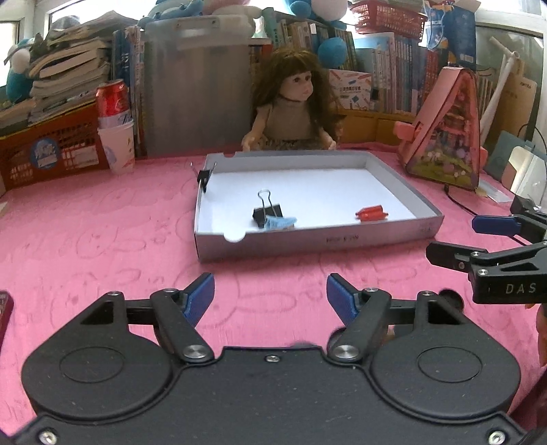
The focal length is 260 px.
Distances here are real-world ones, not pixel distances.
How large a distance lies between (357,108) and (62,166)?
0.719m

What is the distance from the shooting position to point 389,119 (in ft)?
1.885

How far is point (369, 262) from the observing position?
0.258 meters

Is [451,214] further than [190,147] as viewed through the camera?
No

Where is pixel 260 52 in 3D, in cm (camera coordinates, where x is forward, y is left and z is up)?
(45.2, 2.7, 35.5)

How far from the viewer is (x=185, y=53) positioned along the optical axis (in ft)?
1.386

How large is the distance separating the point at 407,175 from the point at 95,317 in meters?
0.534

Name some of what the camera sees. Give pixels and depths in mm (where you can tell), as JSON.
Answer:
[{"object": "pink toy house", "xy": [448, 133], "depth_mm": 403}, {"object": "grey shallow tray", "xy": [307, 239], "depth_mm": 251}, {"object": "black binder clip", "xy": [268, 211], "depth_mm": 301}, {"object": "light blue hair clip", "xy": [280, 222]}, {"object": "doll", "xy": [293, 113], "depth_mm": 454}, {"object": "orange basket", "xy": [47, 150]}]

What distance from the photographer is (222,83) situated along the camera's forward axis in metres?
0.473

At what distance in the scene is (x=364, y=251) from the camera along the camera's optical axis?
271mm

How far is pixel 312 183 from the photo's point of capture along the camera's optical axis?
403 millimetres

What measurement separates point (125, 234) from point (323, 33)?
0.598 metres

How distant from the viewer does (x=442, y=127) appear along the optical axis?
400mm

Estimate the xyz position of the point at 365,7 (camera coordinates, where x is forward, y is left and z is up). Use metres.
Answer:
(0.461, -0.244, 0.565)

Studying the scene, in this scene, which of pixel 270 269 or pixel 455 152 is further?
pixel 455 152

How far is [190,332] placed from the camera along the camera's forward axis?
69 mm

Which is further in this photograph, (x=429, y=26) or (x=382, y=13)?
(x=429, y=26)

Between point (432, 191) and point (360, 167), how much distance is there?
0.149 m
